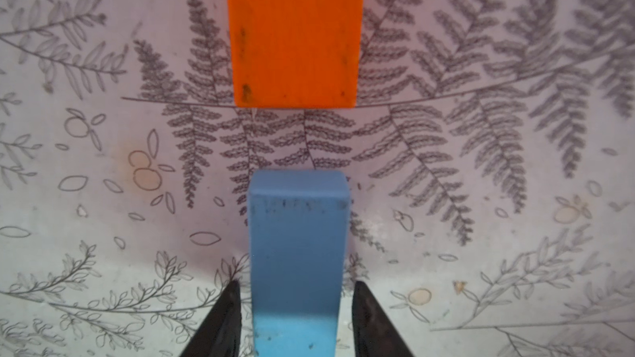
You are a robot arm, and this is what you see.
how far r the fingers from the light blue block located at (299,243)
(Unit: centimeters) Around 3.2 centimeters.
